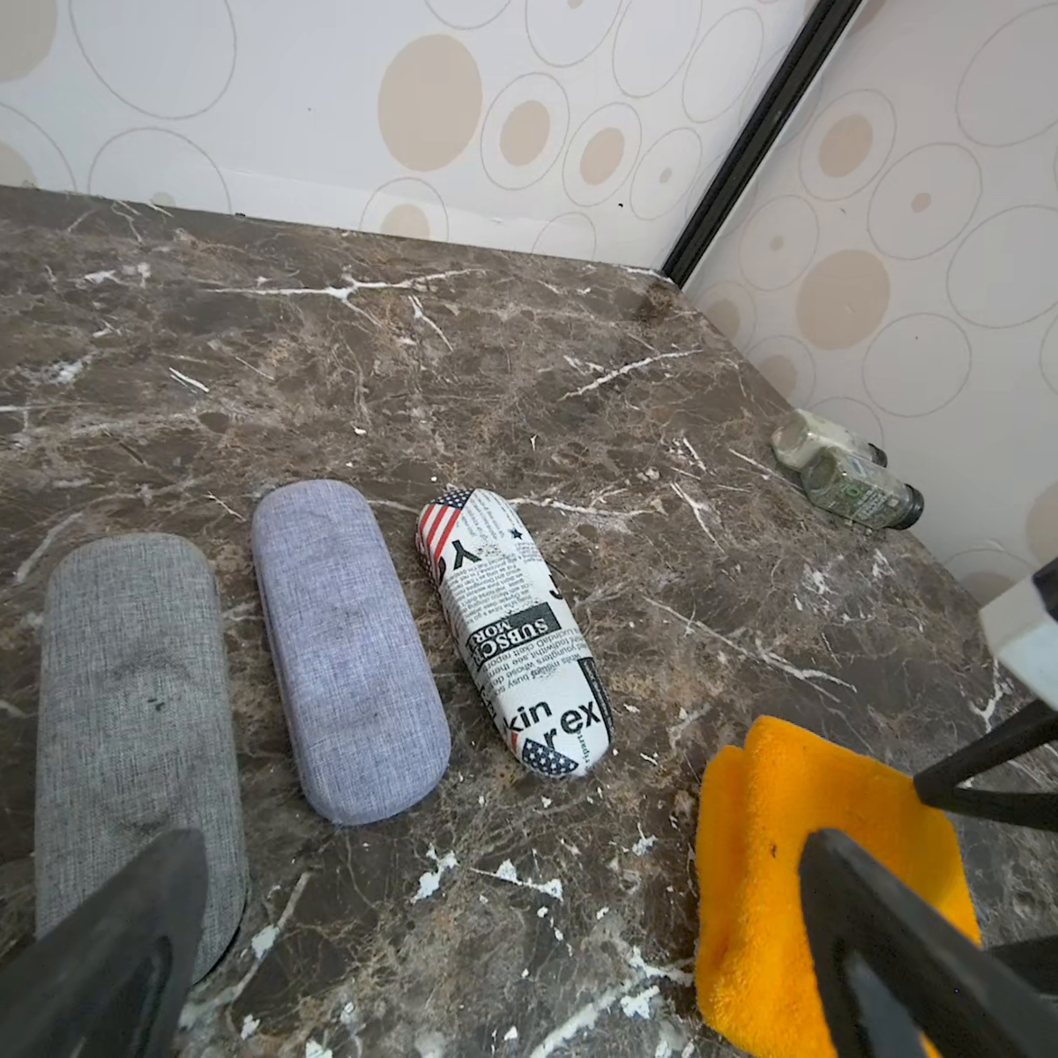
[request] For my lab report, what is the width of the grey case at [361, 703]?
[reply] ~6.0 cm
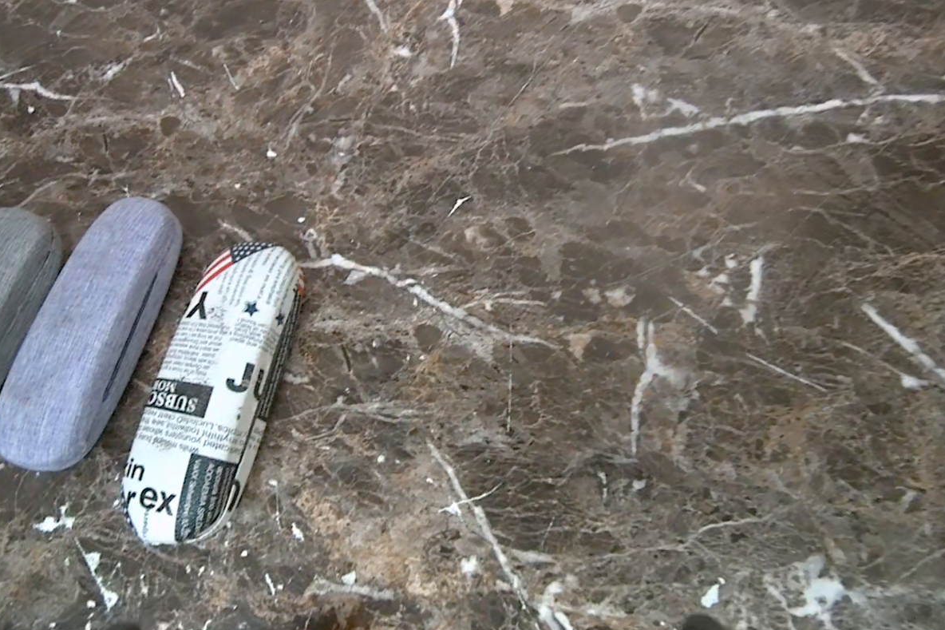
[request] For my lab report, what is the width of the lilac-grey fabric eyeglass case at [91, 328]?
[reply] ~6.1 cm
